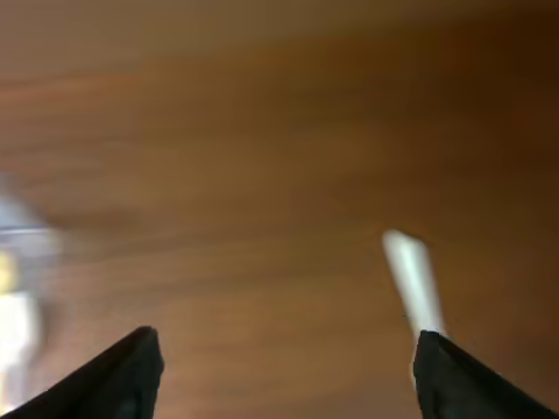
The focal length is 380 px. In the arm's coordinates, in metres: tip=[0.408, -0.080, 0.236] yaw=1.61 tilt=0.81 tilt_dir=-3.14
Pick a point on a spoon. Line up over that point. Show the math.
Spoon: pixel (412, 279)
Going straight down, the gripper lands at: (276, 356)
Gap right in the picture: about 0.126 m
Gap up in the picture: about 0.066 m
Picture right, in the arm's axes = (cos(yaw), sin(yaw)) = (cos(1.61), sin(1.61)) = (-0.039, 0.999)
Picture up, in the arm's axes = (-sin(yaw), cos(yaw)) = (-0.999, -0.039)
Move = gap right * picture right + gap up * picture up = 0.126 * (-0.039, 0.999) + 0.066 * (-0.999, -0.039) = (-0.071, 0.123) m
New position = tip + move = (0.408, -0.080) + (-0.071, 0.123) = (0.337, 0.043) m
Length of the move = sqrt((-0.071)^2 + 0.123^2) = 0.142 m
Already lined up (within 0.02 m)? 0.142 >= 0.02, so no
